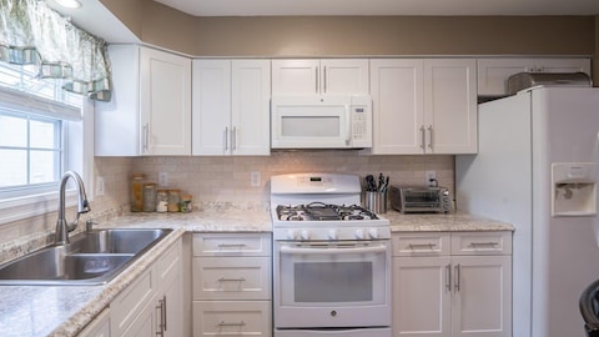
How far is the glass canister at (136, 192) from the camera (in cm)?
259.8
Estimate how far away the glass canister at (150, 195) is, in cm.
255.5
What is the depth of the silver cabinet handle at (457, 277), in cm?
211.7
